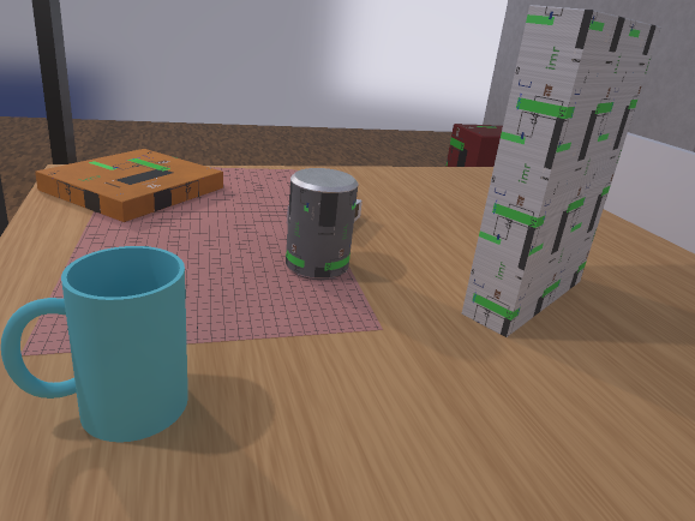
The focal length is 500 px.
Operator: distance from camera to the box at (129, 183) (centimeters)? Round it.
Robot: 70 cm
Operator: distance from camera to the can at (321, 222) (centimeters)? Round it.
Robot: 53 cm
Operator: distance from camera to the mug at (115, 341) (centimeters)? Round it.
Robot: 31 cm
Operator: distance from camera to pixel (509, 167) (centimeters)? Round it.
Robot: 45 cm
